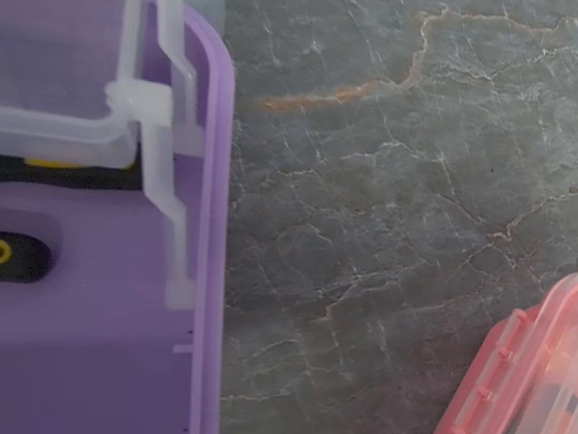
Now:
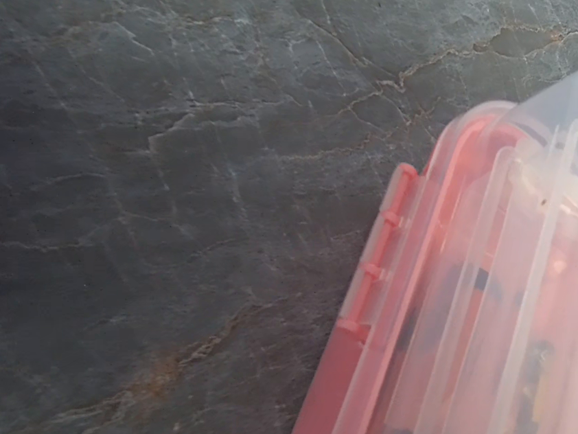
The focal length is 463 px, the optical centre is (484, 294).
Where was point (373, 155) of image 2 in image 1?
[485, 298]
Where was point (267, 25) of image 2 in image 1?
[408, 205]
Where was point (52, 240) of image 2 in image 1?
[264, 392]
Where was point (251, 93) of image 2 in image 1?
[395, 261]
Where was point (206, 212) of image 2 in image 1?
[362, 361]
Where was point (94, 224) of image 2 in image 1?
[290, 378]
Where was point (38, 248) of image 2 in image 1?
[255, 399]
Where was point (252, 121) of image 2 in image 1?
[395, 284]
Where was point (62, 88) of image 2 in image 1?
[274, 279]
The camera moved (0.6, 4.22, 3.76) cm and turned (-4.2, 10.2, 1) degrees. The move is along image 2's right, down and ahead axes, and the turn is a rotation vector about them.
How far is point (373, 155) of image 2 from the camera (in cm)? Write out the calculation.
Match in image 1: (485, 298)
Lens distortion: small, but non-square pixels can throw off triangulation
Depth by eye: about 20.7 cm
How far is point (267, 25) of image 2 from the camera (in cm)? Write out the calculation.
Match in image 1: (408, 205)
Lens distortion: small, but non-square pixels can throw off triangulation
Depth by eye: about 18.6 cm
